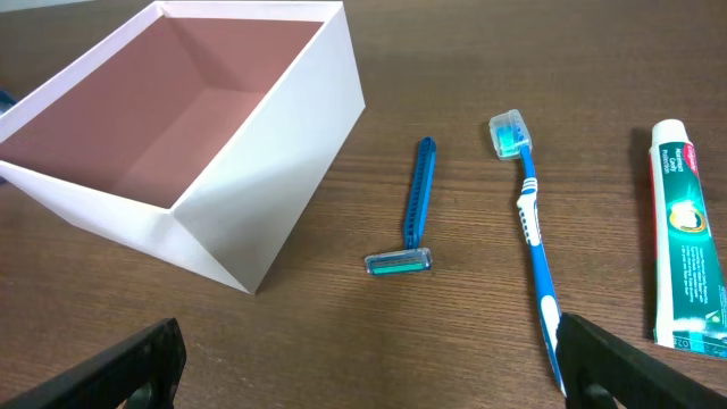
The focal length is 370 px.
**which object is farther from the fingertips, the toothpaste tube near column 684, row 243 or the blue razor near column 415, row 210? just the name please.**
toothpaste tube

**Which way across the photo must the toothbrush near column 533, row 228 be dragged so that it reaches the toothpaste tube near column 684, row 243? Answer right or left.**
right

